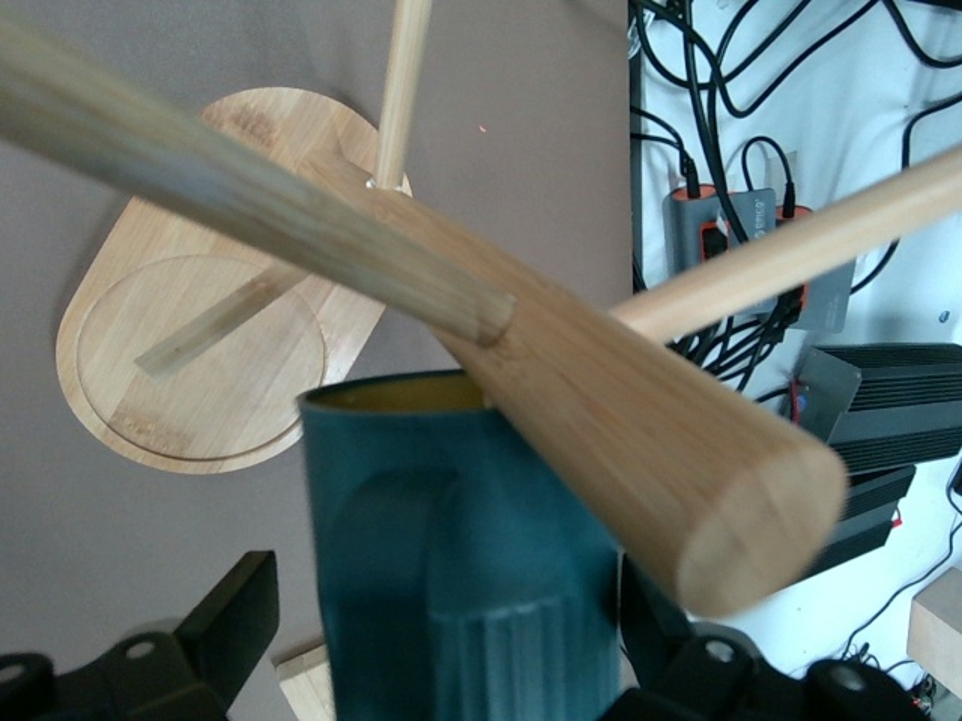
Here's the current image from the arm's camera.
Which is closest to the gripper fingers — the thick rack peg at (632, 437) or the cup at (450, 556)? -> The cup
